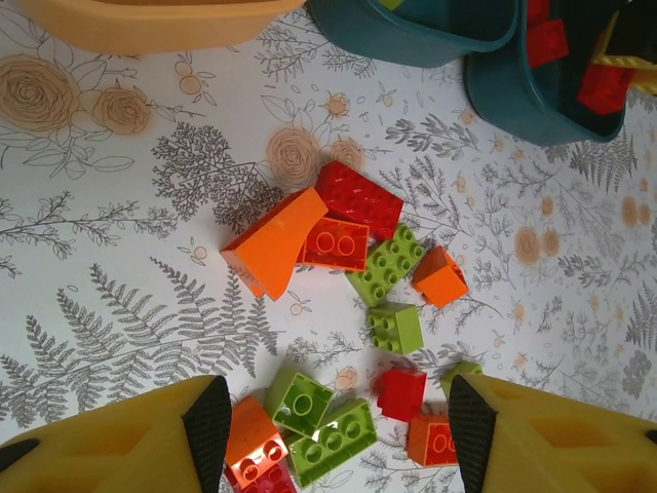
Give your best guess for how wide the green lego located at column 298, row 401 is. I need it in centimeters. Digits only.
3.7

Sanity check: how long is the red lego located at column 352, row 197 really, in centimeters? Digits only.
6.6

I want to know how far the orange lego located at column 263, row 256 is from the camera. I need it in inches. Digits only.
9.0

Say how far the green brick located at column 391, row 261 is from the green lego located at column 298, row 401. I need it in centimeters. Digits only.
11.9

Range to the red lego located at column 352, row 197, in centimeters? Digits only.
27.3

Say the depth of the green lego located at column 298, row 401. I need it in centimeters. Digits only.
25.3

